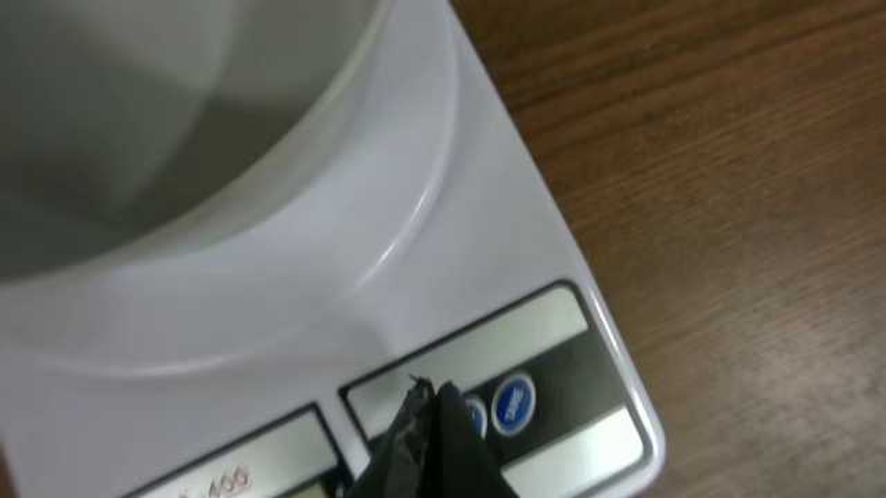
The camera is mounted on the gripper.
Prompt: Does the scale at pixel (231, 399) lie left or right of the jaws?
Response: left

